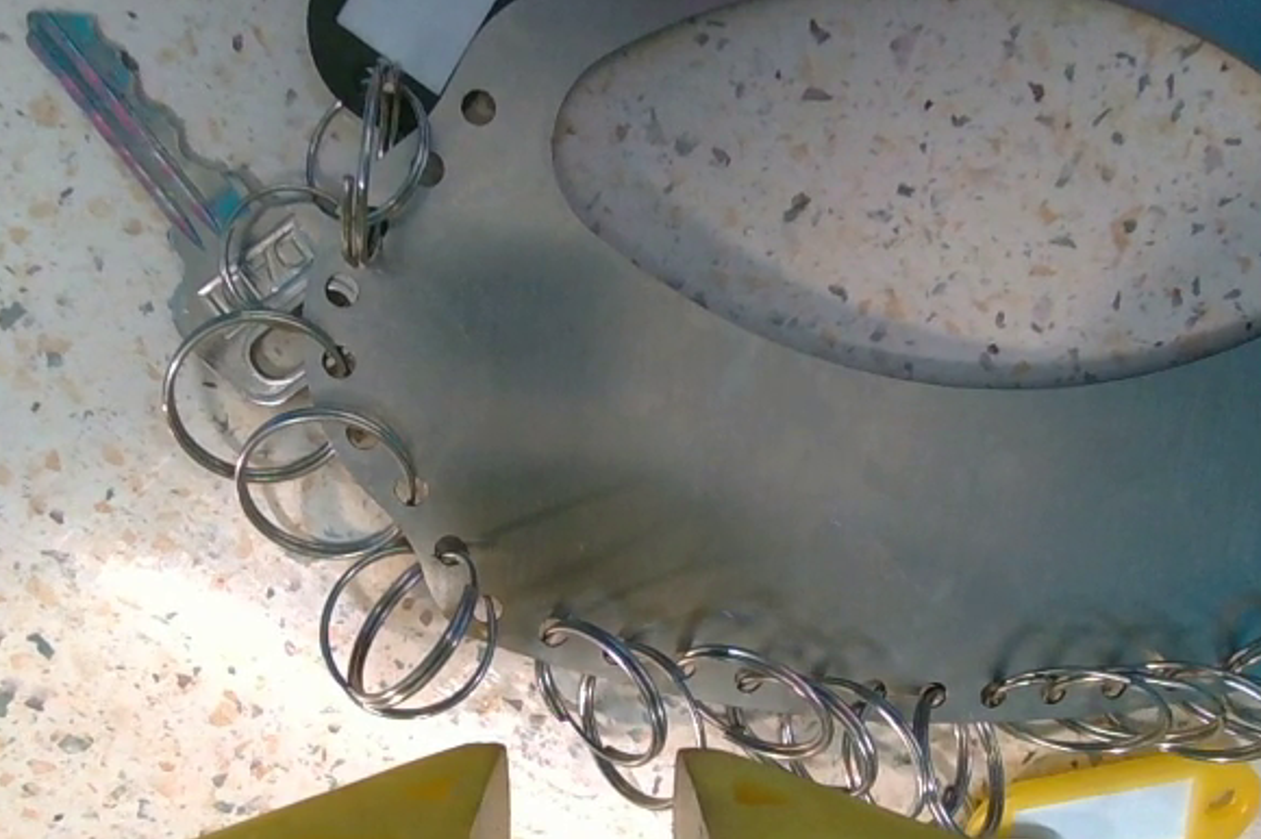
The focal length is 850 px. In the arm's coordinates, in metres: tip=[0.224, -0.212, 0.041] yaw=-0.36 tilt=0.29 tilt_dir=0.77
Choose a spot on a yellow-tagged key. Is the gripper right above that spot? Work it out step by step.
Yellow-tagged key: pixel (1162, 809)
Where the gripper would land: (566, 674)
Error right in the image ≈ 0.097 m
Error up in the image ≈ -0.029 m
Image right, in the arm's axes = (cos(yaw), sin(yaw)) = (cos(-0.36), sin(-0.36)) = (0.936, -0.352)
Image up, in the arm's axes = (-sin(yaw), cos(yaw)) = (0.352, 0.936)
Move = error right · image right + error up · image up = 0.097 · (0.936, -0.352) + (-0.029) · (0.352, 0.936) = (0.081, -0.061) m
New position = tip + move = (0.224, -0.212) + (0.081, -0.061) = (0.305, -0.273) m
Length of the move = √(0.081² + (-0.061)²) = 0.101 m
Lined up (within 0.02 m)? 0.101 ≥ 0.02, so no
